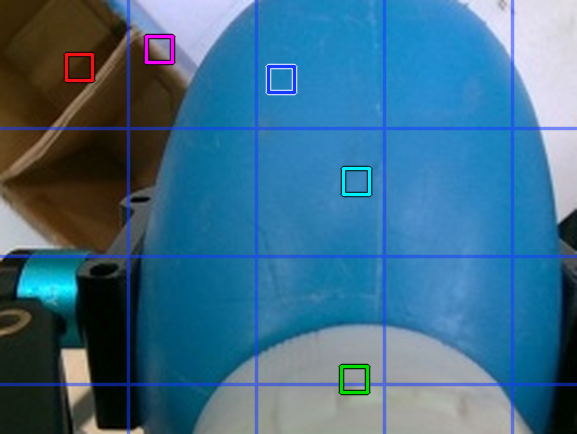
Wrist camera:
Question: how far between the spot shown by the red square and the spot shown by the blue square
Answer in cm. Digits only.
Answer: 35.7

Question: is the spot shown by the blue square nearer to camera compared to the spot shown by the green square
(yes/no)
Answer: No

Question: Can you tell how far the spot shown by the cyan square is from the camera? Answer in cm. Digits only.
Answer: 7.3

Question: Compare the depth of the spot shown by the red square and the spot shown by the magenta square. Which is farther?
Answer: spot shown by the red square

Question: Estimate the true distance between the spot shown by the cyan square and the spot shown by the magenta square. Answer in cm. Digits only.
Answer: 18.4

